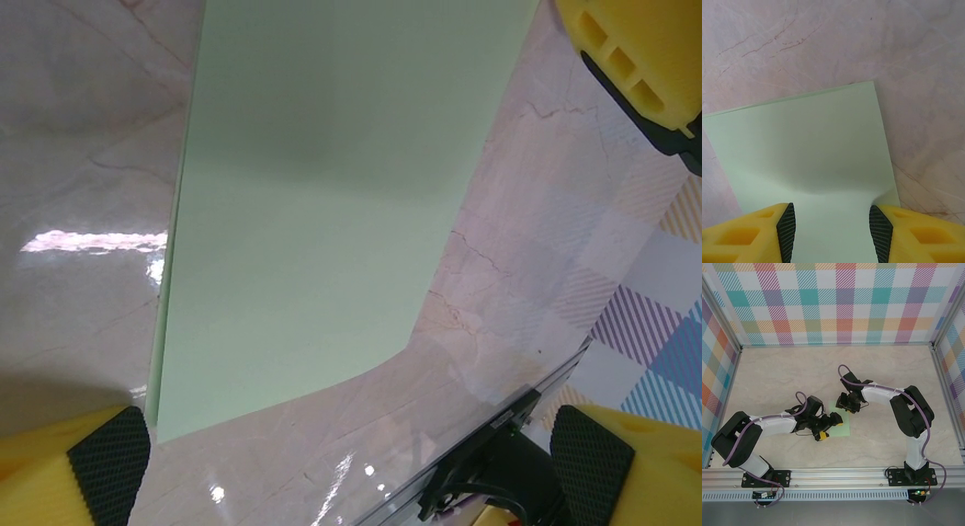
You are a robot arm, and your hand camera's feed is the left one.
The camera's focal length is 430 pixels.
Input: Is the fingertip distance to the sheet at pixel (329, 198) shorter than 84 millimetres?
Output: yes
